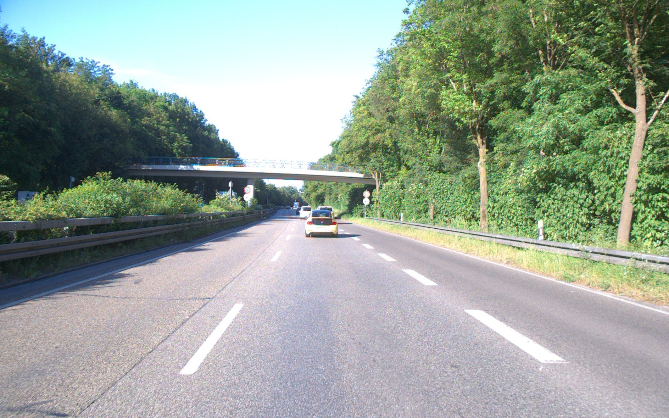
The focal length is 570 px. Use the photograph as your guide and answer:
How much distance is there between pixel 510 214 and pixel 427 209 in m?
17.3

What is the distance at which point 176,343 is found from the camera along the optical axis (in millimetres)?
6705

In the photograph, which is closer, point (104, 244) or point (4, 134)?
point (104, 244)

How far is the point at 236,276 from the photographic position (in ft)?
44.3

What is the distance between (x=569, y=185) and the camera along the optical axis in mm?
19333

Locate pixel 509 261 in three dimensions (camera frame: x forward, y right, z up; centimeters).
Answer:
(1715, 525, -150)

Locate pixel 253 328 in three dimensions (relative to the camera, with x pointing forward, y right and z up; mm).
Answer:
(7602, -1077, -1504)

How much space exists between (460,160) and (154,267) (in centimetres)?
2457

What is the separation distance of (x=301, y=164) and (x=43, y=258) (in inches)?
2438

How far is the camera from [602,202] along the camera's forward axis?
716 inches

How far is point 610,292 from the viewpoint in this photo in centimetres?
1135

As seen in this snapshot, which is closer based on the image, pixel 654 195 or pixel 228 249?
pixel 654 195

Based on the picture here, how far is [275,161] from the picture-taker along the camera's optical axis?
2931 inches

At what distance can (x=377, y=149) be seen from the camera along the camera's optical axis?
71.8 meters

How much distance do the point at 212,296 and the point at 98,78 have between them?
6109cm

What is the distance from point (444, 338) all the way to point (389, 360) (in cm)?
126

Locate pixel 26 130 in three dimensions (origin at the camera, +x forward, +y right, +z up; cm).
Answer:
(4935, -2647, 643)

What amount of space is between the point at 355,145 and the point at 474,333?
57156 millimetres

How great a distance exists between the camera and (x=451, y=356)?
6.22m

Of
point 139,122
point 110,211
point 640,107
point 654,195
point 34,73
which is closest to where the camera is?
point 654,195

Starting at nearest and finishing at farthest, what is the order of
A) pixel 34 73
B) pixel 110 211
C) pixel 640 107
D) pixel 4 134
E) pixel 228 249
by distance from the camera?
pixel 110 211 < pixel 640 107 < pixel 228 249 < pixel 4 134 < pixel 34 73

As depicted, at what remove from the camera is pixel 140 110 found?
72512 millimetres

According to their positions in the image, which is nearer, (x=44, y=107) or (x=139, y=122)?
(x=44, y=107)
